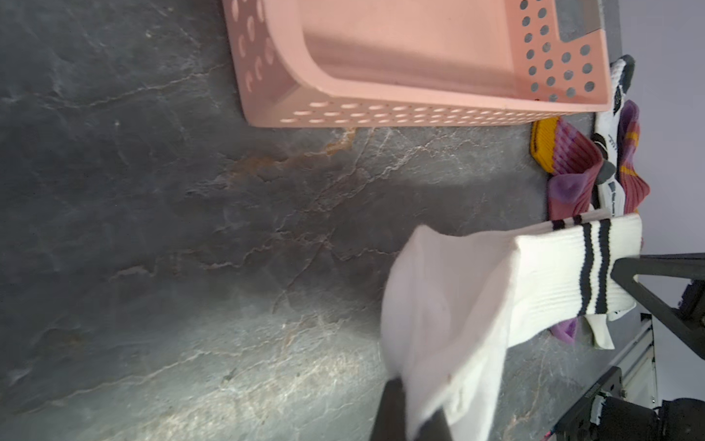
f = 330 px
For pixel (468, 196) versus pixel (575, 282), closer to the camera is pixel (575, 282).
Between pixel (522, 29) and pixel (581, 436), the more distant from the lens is pixel (581, 436).
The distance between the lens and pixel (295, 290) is 18.7 centimetres.
